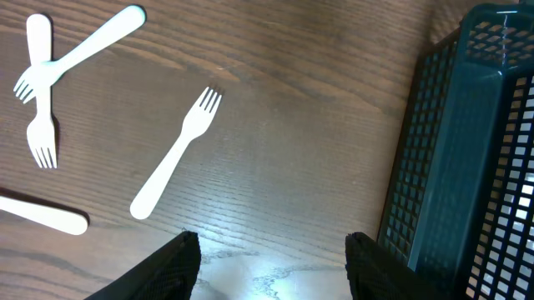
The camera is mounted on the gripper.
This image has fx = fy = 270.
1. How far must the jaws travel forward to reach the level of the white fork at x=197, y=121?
20.4 centimetres
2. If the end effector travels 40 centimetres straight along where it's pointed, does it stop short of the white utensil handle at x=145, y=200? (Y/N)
N
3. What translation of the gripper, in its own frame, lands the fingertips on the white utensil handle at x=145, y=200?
13.4 centimetres left, 10.6 centimetres down and 16.9 centimetres forward
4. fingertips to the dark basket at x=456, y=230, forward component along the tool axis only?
16.6 centimetres
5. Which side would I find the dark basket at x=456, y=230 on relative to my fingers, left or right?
right
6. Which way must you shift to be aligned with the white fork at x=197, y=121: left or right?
left
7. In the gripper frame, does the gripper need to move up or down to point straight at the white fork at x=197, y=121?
down
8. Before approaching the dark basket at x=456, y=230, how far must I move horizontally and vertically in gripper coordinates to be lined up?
21.6 centimetres right and 14.6 centimetres down
